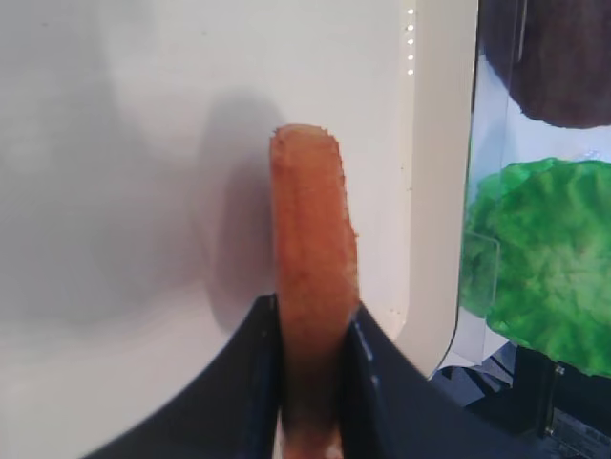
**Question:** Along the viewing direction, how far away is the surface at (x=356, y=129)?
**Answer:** About 19.0cm from the camera.

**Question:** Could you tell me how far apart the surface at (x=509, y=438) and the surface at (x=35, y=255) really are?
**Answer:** The distance is about 12.5cm.

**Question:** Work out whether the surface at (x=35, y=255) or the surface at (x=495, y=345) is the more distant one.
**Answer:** The surface at (x=495, y=345), I'd say.

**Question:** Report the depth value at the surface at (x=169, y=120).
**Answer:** It's about 14.3cm away.

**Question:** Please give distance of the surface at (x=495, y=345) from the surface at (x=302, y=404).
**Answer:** Close to 27.5cm.

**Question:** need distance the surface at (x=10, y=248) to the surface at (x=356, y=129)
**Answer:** Straight line: 12.6cm.

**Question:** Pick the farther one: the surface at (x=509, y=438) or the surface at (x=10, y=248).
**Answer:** The surface at (x=10, y=248) is the farther one.

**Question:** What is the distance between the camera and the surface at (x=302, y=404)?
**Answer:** It's roughly 9.3cm from the lens.

